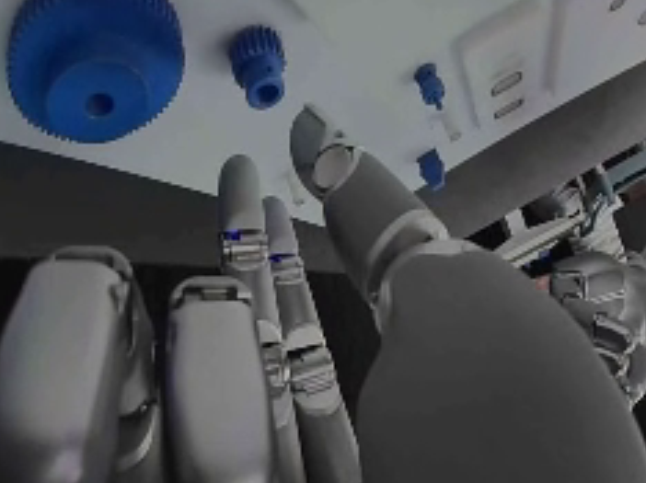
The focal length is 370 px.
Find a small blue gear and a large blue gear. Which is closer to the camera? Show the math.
Small blue gear: pixel (255, 53), depth ≈ 11.7 cm
Large blue gear: pixel (92, 48), depth ≈ 7.7 cm
Compare the depths: 7.7 < 11.7
Closer to the camera: large blue gear
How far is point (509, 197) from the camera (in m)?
0.56
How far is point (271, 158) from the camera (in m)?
0.21
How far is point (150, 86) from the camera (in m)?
0.10
